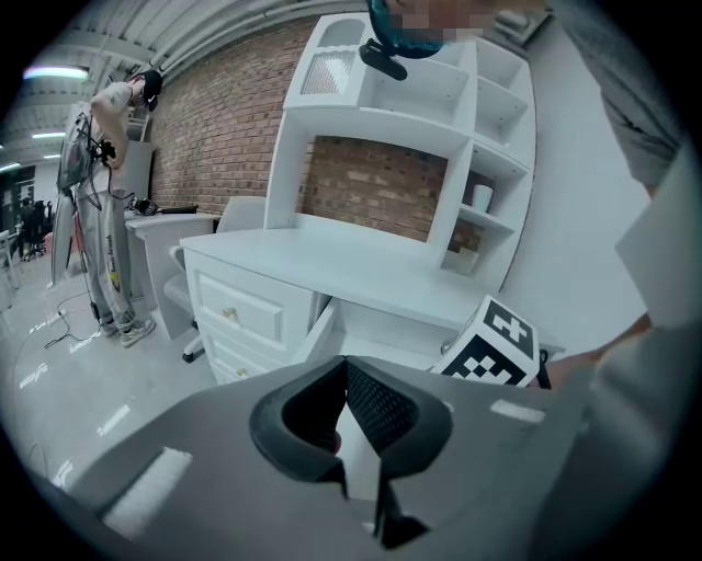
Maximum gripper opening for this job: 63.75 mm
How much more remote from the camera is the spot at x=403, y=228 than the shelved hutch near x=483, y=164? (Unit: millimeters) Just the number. 340
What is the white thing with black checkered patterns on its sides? A cube with printed markers
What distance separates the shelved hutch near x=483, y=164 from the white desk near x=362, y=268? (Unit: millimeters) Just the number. 712
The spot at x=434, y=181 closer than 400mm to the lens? No
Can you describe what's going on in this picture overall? A gripper points toward a white desk with shelves above it and an open drawer, set against a brick wall. Someone is close by on the right, next to a cube with black-and-white markers, and another person wearing a cap stands on the left with equipment on their back. The room has a shiny pale floor and strip lights on the ceiling.
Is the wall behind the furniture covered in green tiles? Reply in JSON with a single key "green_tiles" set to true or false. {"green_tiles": false}
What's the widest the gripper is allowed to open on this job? The gripper may open to at most 63.75 mm.
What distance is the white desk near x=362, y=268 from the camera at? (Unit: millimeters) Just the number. 386
